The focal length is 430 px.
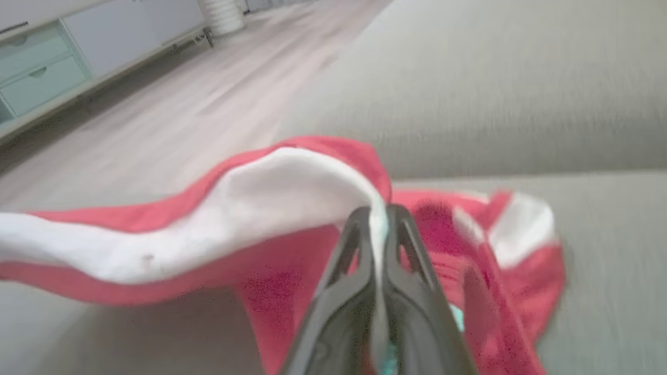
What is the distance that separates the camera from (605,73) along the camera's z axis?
1.343 feet

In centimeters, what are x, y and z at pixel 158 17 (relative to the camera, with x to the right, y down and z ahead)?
(-104.7, -102.8, 269.3)

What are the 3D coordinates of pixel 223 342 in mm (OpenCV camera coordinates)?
(-56, 79, 228)

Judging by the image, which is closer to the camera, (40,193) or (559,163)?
(559,163)

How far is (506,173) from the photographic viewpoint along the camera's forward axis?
42.2cm

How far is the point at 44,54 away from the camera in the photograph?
209.0 cm

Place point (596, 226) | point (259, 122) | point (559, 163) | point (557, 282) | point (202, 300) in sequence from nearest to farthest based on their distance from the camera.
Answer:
point (557, 282), point (596, 226), point (202, 300), point (559, 163), point (259, 122)

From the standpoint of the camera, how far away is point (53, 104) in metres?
2.11

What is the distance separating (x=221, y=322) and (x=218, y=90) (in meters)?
2.01

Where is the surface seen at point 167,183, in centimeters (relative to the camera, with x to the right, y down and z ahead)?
(-50.9, -1.4, 138.9)

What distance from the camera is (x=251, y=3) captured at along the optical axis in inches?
158.29

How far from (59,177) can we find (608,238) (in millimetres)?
1932

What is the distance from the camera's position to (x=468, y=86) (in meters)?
0.47

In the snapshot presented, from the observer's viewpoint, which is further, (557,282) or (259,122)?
(259,122)

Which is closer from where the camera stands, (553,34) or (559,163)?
(559,163)

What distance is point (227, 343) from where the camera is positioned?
22.6cm

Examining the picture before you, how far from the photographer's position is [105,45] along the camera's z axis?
7.774ft

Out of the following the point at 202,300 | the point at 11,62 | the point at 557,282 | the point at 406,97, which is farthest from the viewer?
the point at 11,62

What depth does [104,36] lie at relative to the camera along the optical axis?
7.741 feet

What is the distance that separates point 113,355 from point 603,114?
1.406ft

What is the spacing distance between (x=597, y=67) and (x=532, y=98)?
0.08 meters

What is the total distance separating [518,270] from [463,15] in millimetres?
569

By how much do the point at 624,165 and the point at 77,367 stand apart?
44.5cm
